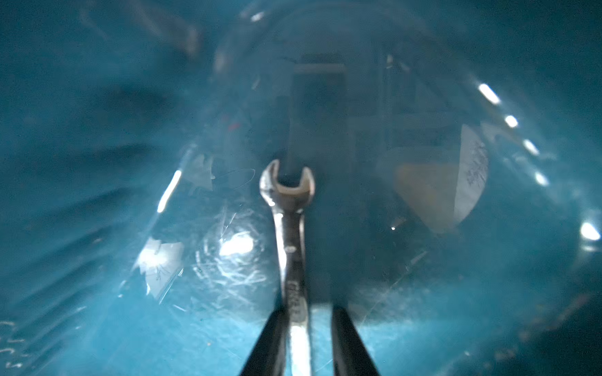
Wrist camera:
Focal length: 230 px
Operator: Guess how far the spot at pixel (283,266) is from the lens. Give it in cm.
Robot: 7.9 centimeters.
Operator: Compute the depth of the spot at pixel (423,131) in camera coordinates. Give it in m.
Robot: 0.066 meters.
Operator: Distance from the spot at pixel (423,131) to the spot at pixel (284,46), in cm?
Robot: 4.4 centimeters.
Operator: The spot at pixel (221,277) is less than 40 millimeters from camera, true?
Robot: No.
